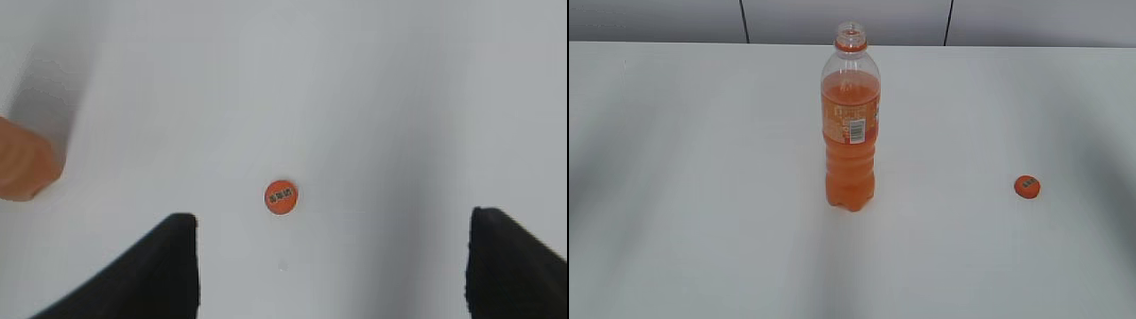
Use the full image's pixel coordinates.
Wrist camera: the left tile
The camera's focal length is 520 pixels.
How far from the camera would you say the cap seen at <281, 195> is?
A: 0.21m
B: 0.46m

B

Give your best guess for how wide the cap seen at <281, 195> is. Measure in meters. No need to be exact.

0.03m

